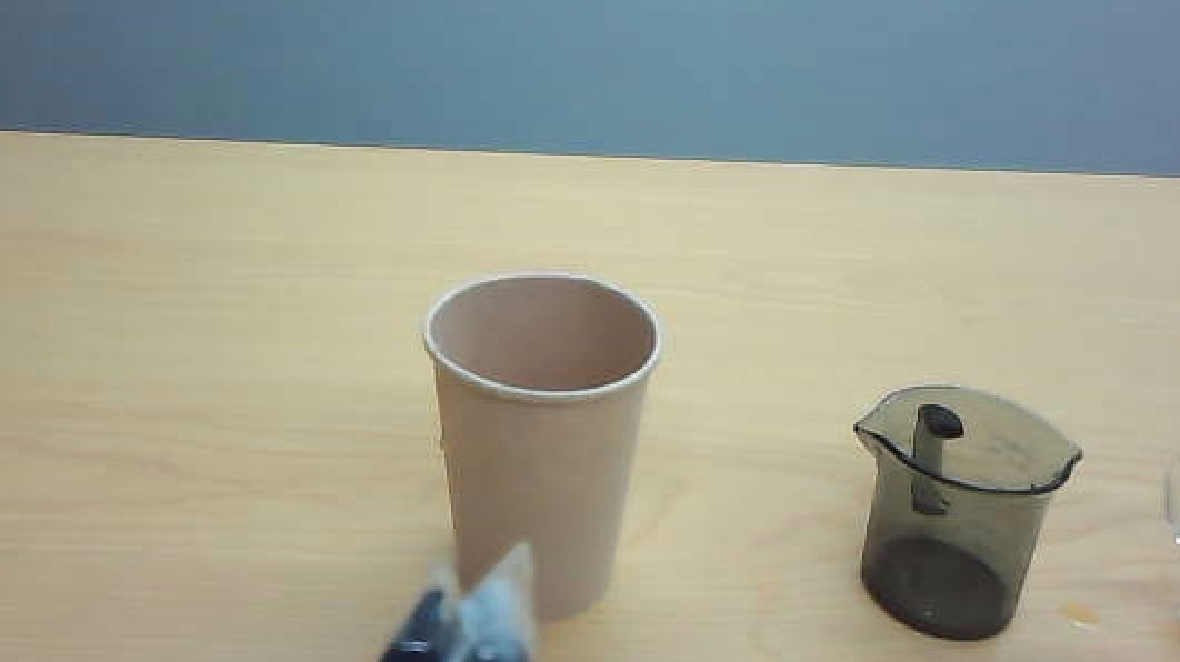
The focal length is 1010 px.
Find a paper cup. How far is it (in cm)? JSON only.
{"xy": [545, 358], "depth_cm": 34.8}
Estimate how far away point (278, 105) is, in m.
0.726
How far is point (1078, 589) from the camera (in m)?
0.345
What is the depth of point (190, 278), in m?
0.533
